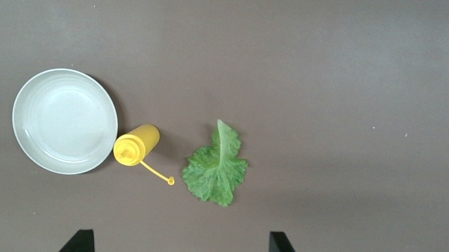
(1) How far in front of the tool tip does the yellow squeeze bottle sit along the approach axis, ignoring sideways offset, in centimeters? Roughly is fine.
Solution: 26 cm
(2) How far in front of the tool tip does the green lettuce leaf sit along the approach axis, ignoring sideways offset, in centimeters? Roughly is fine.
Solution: 39 cm
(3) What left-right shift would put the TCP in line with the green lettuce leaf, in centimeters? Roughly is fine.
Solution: 3 cm right
